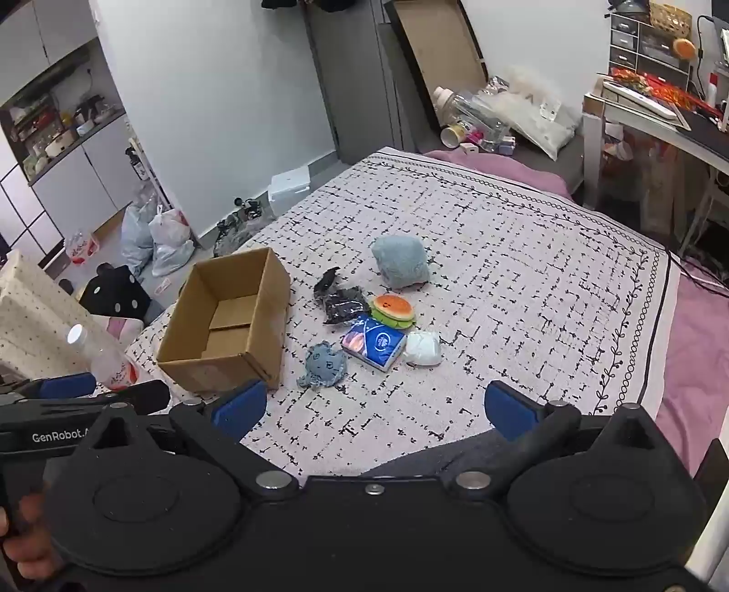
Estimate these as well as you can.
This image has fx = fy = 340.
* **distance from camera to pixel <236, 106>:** 129.2 centimeters
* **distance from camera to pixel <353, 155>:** 176.0 centimeters
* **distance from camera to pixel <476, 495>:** 5.2 centimeters
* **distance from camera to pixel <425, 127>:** 86.6 centimeters
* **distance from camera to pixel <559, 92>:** 80.3 centimeters
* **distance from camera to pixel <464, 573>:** 3.5 centimeters
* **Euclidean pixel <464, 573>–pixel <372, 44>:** 158.3 centimeters
